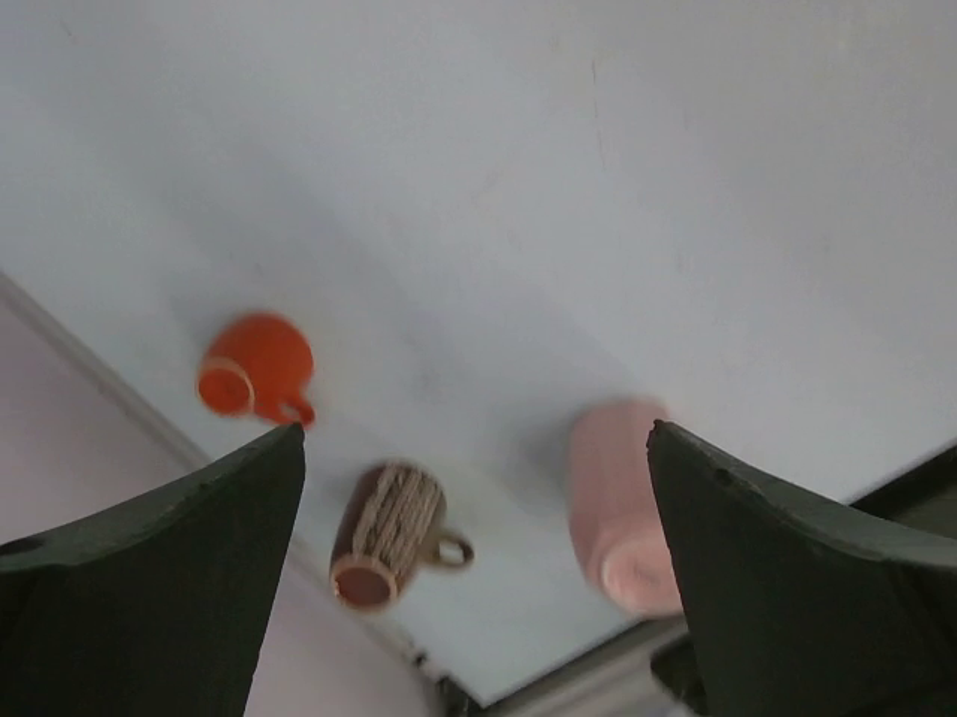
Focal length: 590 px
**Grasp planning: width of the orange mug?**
6.7 cm

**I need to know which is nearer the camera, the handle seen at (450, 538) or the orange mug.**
the orange mug

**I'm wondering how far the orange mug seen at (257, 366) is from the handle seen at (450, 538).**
17.6 cm

